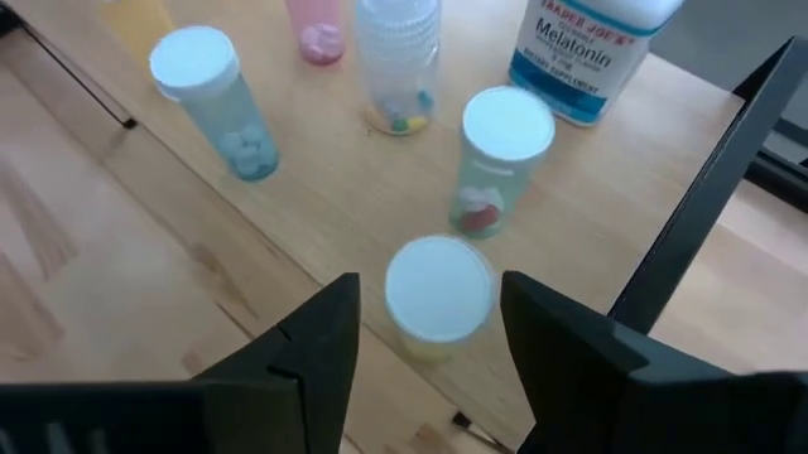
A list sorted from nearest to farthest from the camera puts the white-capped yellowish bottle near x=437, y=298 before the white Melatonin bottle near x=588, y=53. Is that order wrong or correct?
Correct.
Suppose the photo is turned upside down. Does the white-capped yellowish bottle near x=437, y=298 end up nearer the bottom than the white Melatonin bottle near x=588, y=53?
No.
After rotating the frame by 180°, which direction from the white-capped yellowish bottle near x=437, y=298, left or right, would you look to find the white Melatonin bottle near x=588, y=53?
Left.
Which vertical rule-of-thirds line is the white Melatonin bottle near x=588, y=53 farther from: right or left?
Left.
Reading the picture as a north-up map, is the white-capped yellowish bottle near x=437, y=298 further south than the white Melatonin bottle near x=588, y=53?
Yes.
